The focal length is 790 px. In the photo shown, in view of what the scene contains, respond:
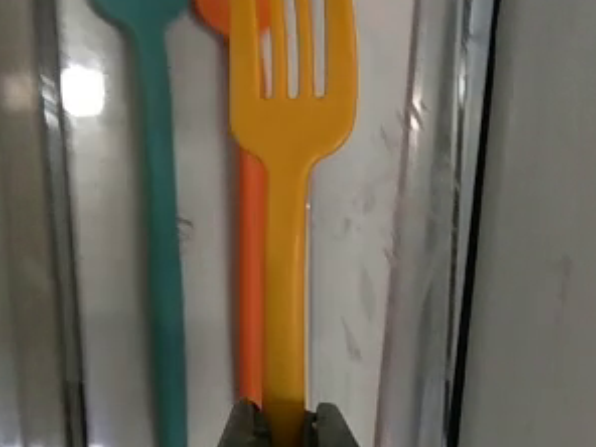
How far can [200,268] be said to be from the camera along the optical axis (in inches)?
7.62

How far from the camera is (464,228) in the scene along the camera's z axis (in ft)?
0.883

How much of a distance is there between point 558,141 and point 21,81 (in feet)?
0.535

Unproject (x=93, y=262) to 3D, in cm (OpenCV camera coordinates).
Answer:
(-4.7, 0.9, 18.1)

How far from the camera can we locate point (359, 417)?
22.3cm

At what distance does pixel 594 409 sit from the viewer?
24.1 centimetres

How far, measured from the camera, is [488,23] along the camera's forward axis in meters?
0.252

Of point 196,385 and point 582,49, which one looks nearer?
point 196,385

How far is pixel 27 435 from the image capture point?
180 millimetres

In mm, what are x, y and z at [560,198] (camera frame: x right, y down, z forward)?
(83, -8, 252)

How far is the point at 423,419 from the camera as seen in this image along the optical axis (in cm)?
23.6

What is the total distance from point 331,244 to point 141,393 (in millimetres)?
62

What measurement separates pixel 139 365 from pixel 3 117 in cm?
6.5

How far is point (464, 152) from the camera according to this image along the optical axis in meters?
0.248

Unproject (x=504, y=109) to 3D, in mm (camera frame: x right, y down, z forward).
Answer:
(69, -38, 271)

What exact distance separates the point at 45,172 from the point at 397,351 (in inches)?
4.34

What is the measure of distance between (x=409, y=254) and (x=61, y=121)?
0.102 metres

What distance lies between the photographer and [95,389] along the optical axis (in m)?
0.185

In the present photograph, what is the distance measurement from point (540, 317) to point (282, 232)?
0.155 metres
